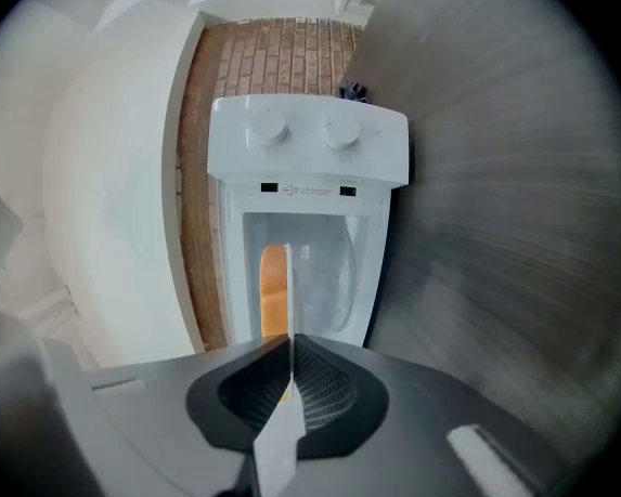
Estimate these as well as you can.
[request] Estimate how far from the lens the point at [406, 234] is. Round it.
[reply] 21 centimetres
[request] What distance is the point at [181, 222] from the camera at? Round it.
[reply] 63 centimetres
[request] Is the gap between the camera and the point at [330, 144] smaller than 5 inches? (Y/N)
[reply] N
